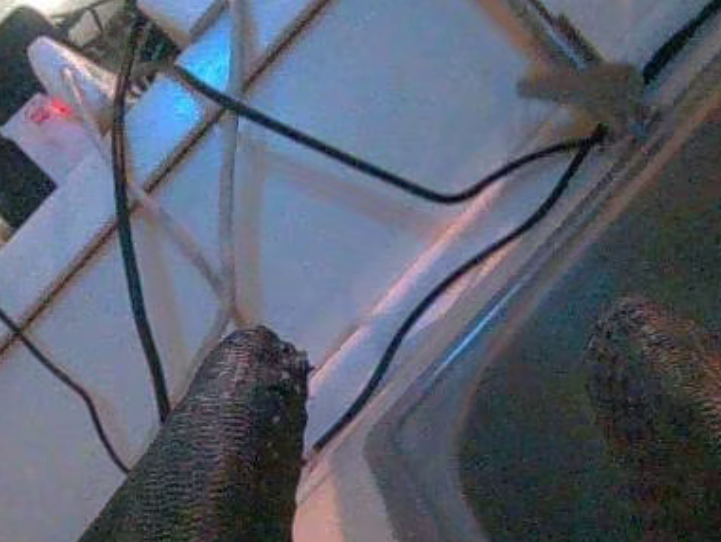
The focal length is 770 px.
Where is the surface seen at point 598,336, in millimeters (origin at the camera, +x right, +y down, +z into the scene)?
(31, 9, 99)

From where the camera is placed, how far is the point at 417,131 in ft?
1.682

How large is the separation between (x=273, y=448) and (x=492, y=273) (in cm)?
43.8

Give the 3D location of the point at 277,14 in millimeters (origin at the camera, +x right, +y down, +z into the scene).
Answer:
(-51, -156, 479)

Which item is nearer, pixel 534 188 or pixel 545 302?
pixel 545 302

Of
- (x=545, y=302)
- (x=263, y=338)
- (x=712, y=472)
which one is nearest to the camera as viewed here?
(x=712, y=472)

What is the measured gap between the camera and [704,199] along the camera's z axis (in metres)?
0.445

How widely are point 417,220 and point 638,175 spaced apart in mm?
148

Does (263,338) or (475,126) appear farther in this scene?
(475,126)

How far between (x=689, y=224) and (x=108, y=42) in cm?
39.7

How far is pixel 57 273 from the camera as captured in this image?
0.481m

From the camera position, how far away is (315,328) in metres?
0.523

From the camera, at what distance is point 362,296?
0.526 m

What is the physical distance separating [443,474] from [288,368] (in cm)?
29.1

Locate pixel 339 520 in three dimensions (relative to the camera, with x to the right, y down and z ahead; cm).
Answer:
(-1.1, 13.8, 42.1)

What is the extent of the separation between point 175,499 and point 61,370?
46.3 cm

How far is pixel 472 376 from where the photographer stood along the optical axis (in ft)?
1.404

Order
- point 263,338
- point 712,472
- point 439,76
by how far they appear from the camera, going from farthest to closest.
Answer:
point 439,76, point 263,338, point 712,472

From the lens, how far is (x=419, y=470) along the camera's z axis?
0.390 metres

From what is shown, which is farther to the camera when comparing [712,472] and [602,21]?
[602,21]

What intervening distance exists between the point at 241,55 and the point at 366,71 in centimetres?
9.0

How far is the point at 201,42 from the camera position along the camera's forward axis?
468mm

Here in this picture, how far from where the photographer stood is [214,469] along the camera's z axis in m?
0.072
